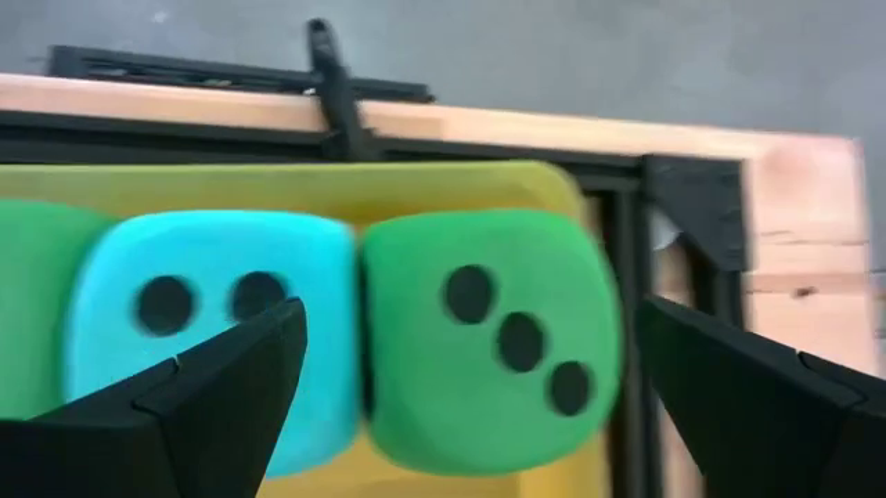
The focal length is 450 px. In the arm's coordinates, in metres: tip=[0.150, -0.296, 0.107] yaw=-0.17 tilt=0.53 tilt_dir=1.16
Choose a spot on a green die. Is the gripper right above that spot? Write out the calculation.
Green die: pixel (493, 325)
Going straight down, the gripper lands at: (464, 323)
Offset right in the image ~ 0.009 m
Offset up in the image ~ 0.000 m
Image right, in the arm's axes = (cos(yaw), sin(yaw)) = (cos(-0.17), sin(-0.17)) = (0.986, -0.169)
Image up, in the arm's axes = (-sin(yaw), cos(yaw)) = (0.169, 0.986)
Move = offset right * image right + offset up * image up = 0.009 * (0.986, -0.169) + 0.000 * (0.169, 0.986) = (0.009, -0.002) m
Goal = tip + move = (0.150, -0.296) + (0.009, -0.002) = (0.159, -0.298) m
Distance to move = sqrt(0.009**2 + (-0.002)**2) = 0.009 m
Lined up (within 0.02 m)? 0.009 < 0.02, so yes
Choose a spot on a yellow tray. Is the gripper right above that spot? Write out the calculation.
Yellow tray: pixel (362, 194)
Going straight down, the gripper lands at: (464, 323)
Offset right in the image ~ -0.032 m
Offset up in the image ~ 0.046 m
Image right, in the arm's axes = (cos(yaw), sin(yaw)) = (cos(-0.17), sin(-0.17)) = (0.986, -0.169)
Image up, in the arm's axes = (-sin(yaw), cos(yaw)) = (0.169, 0.986)
Move = offset right * image right + offset up * image up = -0.032 * (0.986, -0.169) + 0.046 * (0.169, 0.986) = (-0.024, 0.051) m
Goal = tip + move = (0.150, -0.296) + (-0.024, 0.051) = (0.126, -0.245) m
Distance to move = sqrt((-0.024)**2 + 0.051**2) = 0.056 m
Lined up (within 0.02 m)? 0.056 >= 0.02, so no
